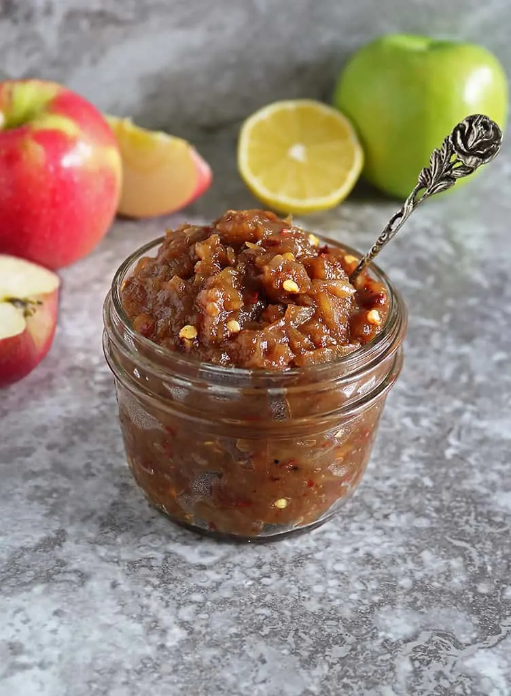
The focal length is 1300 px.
| the clear glass jar at (247, 425) camera depth (cm) | 34.1 |
| dist the halved lemon at (299, 155) to the clear glass jar at (247, 425) (cm) | 23.7 |
| which nearer the apple slice at (157, 171) or the spot at (294, 336) | spot at (294, 336) |
| viewer distance to the apple chutney at (251, 372) (cm) | 33.5 |
| depth of the halved lemon at (299, 155) (cm) | 55.4 |
| z offset the spot at (380, 512) from the jar rim at (264, 374) (cm) | 5.5 |
| the apple slice at (157, 171) to the silver spoon at (443, 172) dist (cm) | 20.8 |
| the apple chutney at (251, 372) ↔ the spot at (294, 336) distance (cm) | 1.7 |
